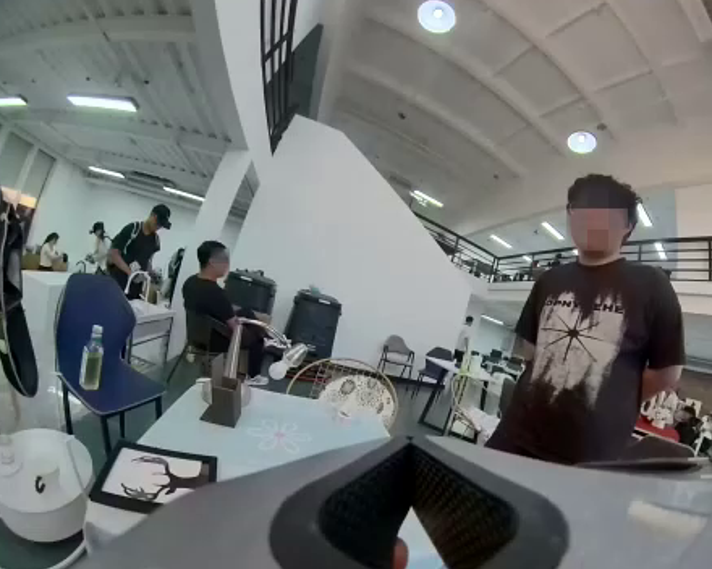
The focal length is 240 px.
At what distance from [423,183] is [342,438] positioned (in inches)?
265.75

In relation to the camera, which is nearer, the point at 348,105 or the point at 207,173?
the point at 207,173

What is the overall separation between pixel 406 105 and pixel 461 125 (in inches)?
47.82

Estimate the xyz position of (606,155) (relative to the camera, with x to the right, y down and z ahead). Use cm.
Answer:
(458.9, -273.6, 300.6)

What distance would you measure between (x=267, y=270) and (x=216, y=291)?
1.656 meters

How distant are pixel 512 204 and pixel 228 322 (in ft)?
18.979

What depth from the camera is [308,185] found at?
11.837 feet

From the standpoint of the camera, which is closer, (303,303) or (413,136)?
(303,303)

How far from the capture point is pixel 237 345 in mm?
684

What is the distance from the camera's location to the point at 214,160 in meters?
3.495

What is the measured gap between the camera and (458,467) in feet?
0.208

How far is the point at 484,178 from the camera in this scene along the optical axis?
545.7 centimetres

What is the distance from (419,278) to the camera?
12.670 feet

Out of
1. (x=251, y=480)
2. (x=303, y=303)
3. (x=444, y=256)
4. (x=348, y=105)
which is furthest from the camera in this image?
(x=348, y=105)

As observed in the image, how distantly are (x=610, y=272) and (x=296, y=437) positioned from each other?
97.7 centimetres

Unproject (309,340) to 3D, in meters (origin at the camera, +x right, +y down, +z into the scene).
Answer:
(-0.534, 0.624, 2.752)

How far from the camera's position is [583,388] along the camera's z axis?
41.4 cm

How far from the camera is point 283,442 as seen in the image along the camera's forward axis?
0.524 meters

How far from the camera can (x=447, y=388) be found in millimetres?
2887

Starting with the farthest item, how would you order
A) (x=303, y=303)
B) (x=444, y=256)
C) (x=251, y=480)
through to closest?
1. (x=444, y=256)
2. (x=303, y=303)
3. (x=251, y=480)

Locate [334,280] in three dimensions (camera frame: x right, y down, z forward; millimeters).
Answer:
(-316, -60, 3560)

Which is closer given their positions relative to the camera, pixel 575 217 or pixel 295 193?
pixel 575 217

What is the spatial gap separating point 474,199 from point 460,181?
0.618 metres
